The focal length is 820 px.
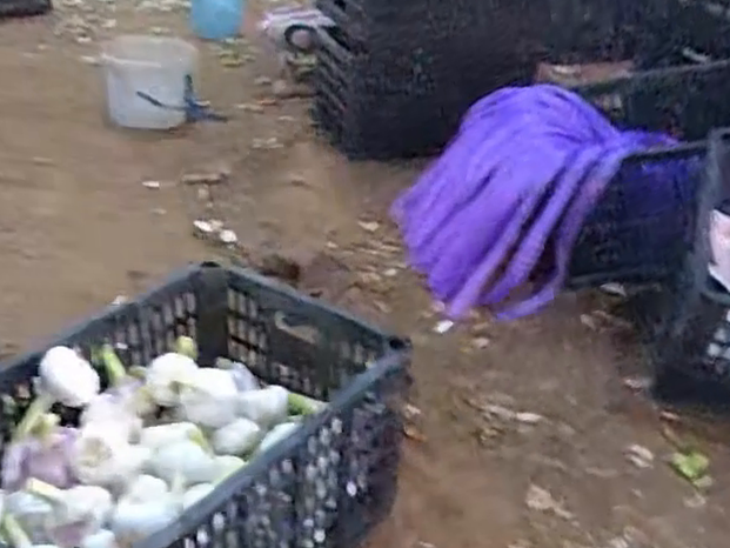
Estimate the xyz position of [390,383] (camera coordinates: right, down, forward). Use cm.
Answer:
(2.5, 11.3, 83.0)

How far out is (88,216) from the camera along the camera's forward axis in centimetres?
156.7

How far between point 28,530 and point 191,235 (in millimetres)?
931

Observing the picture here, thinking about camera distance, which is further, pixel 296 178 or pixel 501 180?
pixel 296 178

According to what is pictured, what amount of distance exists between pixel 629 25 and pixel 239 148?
0.96m

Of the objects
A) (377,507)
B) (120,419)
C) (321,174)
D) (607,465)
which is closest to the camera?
(120,419)

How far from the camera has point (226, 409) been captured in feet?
2.75

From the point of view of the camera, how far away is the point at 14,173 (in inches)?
70.42

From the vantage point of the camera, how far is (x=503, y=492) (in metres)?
1.00

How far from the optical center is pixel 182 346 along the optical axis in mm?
892

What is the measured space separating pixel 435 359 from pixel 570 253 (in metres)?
0.29

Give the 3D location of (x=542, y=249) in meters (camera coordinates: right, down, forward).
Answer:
(0.276, -0.036, 1.319)

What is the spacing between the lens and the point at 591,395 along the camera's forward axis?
3.738ft

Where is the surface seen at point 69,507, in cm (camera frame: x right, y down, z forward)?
(-26.8, 21.2, 71.0)

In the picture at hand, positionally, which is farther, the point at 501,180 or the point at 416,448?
the point at 501,180

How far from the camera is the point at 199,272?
978mm

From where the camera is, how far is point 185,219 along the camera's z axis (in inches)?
64.15

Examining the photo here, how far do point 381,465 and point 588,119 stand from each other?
2.274 feet

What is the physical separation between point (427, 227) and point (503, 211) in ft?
0.49

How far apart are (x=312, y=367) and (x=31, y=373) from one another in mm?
325

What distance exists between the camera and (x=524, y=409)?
110.9cm

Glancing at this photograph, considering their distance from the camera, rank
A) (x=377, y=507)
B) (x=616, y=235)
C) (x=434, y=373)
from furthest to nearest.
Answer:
(x=616, y=235) → (x=434, y=373) → (x=377, y=507)

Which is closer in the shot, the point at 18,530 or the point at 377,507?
the point at 18,530
